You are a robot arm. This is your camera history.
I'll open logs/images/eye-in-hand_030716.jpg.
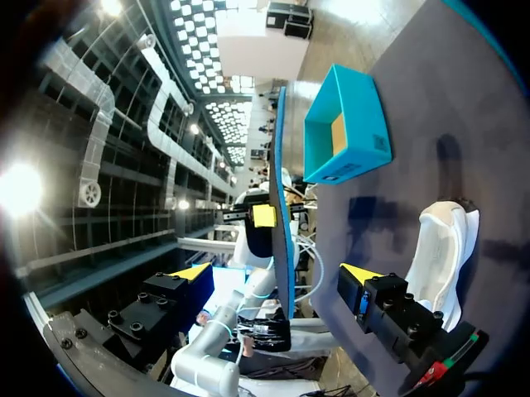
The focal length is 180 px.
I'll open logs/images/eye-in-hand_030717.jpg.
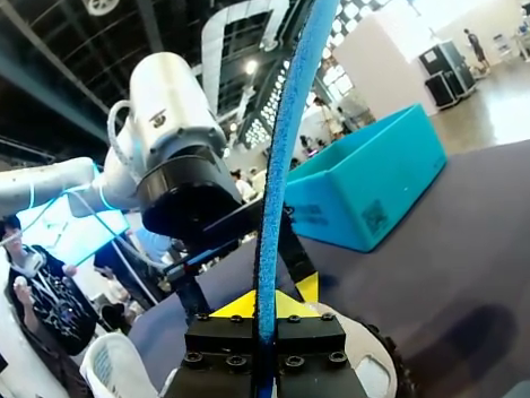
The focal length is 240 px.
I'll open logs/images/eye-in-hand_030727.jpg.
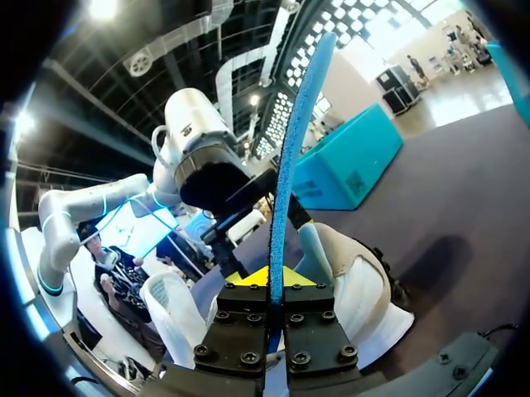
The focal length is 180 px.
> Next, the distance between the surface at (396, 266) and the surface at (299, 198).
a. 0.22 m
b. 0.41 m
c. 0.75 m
b.
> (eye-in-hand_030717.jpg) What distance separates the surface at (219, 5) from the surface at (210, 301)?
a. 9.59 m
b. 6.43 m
b.
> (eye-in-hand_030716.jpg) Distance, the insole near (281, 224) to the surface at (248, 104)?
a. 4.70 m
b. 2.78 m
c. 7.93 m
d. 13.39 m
c.
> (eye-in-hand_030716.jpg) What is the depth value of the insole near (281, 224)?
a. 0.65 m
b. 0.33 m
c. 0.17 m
c.
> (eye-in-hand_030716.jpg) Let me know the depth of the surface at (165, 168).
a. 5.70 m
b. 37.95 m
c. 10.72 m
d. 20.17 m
a.
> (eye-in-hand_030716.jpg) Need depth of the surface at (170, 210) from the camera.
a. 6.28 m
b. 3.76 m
a.
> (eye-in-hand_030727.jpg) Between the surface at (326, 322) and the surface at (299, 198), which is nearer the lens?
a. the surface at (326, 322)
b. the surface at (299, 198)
a.
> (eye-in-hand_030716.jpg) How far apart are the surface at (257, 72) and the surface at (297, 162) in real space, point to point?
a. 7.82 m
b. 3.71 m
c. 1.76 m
b.
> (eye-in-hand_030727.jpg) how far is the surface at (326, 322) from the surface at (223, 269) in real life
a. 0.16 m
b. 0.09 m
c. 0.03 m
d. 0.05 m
a.
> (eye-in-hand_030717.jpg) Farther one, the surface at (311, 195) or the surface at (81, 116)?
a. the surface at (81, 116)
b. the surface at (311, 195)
a.
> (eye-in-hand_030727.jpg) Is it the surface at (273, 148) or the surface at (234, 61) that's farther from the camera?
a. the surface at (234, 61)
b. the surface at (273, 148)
b.
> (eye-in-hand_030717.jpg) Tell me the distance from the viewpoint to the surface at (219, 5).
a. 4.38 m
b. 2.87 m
a.
